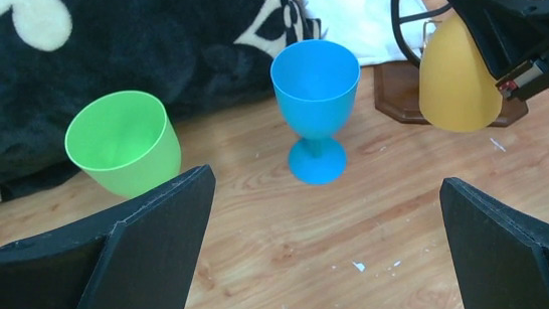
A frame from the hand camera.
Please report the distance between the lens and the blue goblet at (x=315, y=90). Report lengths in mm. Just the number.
435
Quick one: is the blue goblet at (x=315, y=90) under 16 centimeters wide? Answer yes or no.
yes
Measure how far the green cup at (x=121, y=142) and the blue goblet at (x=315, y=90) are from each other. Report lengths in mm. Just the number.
205
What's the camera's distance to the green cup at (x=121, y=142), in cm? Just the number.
38.7
